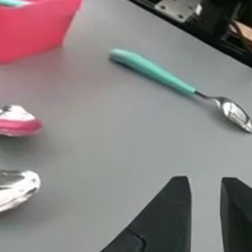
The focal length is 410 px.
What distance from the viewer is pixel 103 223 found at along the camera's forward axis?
31.3cm

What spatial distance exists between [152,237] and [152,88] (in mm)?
409

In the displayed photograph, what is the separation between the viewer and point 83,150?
0.37 m

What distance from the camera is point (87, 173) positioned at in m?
0.35

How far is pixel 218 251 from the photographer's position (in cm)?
32.3

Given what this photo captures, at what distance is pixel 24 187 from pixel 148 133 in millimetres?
152

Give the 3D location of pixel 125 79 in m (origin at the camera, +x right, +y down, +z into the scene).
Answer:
(0.001, -0.053, 0.472)

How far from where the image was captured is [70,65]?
1.512 feet

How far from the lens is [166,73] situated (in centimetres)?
48.8

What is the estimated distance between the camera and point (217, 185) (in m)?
0.38

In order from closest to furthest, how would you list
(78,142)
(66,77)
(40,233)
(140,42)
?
(40,233)
(78,142)
(66,77)
(140,42)

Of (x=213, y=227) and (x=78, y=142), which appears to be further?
(x=78, y=142)

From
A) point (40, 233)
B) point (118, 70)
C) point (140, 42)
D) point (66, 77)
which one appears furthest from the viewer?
point (140, 42)

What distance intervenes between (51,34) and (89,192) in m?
0.20

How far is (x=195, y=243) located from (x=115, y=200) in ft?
0.24

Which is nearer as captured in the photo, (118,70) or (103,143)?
(103,143)

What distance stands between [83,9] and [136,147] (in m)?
0.26

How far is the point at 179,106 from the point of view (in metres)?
0.46

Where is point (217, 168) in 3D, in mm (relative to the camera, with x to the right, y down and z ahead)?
(90, 42, 400)

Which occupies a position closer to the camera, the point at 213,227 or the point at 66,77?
the point at 213,227

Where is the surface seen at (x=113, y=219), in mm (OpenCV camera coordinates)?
(-8, 72, 319)

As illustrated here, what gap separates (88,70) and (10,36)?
0.09 m

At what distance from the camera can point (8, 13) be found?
0.39m
